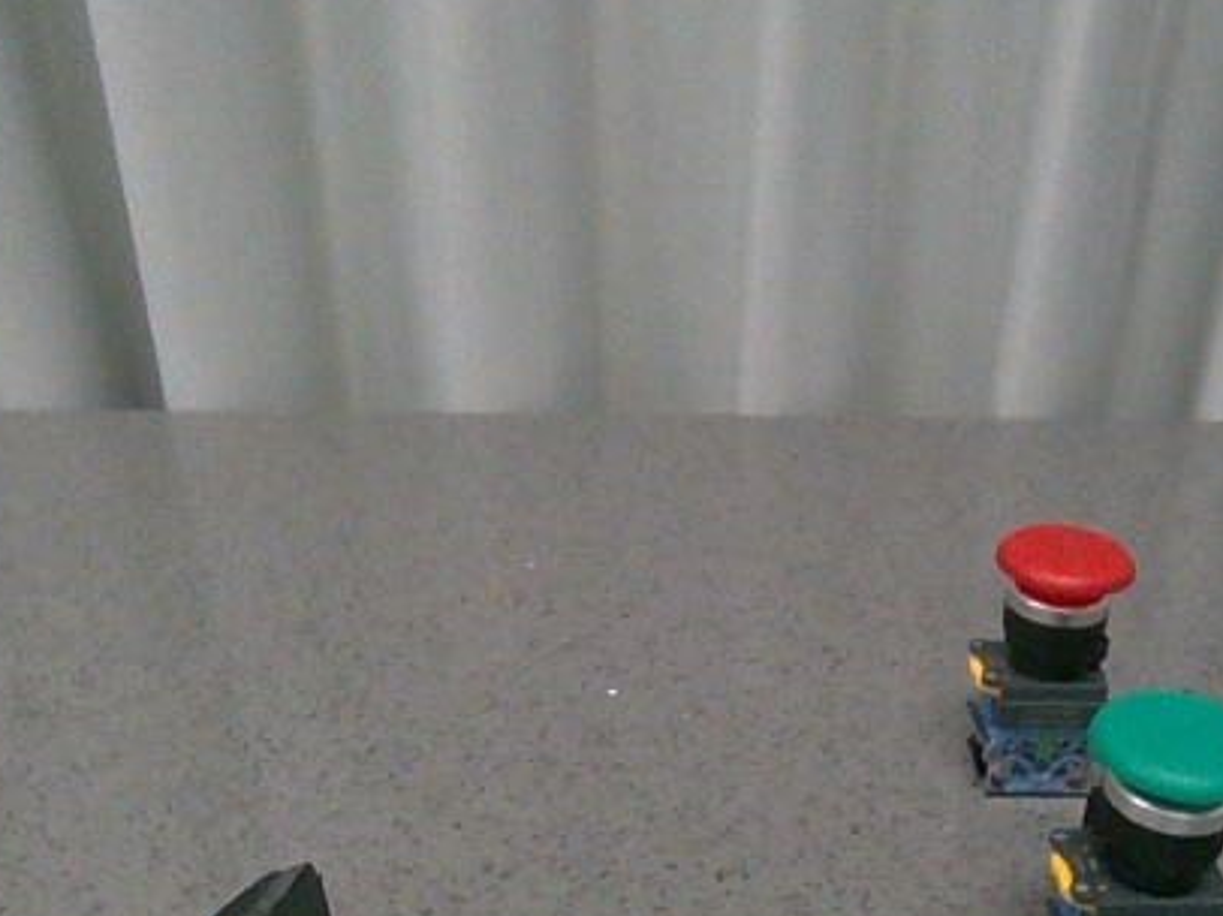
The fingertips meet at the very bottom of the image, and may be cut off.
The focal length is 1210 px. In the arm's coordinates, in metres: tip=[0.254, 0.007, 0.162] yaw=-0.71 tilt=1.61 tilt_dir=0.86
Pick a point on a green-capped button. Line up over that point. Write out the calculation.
Green-capped button: pixel (1182, 751)
Where the gripper would land: below the image
Offset right in the image: about 0.103 m
Offset up in the image: about 0.136 m
Image right, in the arm's axes = (cos(yaw), sin(yaw)) = (cos(-0.71), sin(-0.71)) = (0.758, -0.652)
Image up, in the arm's axes = (-sin(yaw), cos(yaw)) = (0.652, 0.758)
Move = offset right * image right + offset up * image up = 0.103 * (0.758, -0.652) + 0.136 * (0.652, 0.758) = (0.167, 0.036) m
New position = tip + move = (0.254, 0.007) + (0.167, 0.036) = (0.421, 0.043) m
Distance to move = sqrt(0.167^2 + 0.036^2) = 0.171 m
Lined up before moving (within 0.02 m)? 0.171 >= 0.02, so no
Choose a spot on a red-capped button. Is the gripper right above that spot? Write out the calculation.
Red-capped button: pixel (1061, 564)
Where the gripper would land: below the image
Offset right in the image: about 0.103 m
Offset up in the image: about 0.227 m
Image right, in the arm's axes = (cos(yaw), sin(yaw)) = (cos(-0.71), sin(-0.71)) = (0.758, -0.652)
Image up, in the arm's axes = (-sin(yaw), cos(yaw)) = (0.652, 0.758)
Move = offset right * image right + offset up * image up = 0.103 * (0.758, -0.652) + 0.227 * (0.652, 0.758) = (0.226, 0.105) m
New position = tip + move = (0.254, 0.007) + (0.226, 0.105) = (0.480, 0.112) m
Distance to move = sqrt(0.226^2 + 0.105^2) = 0.249 m
Lined up (within 0.02 m)? 0.249 >= 0.02, so no
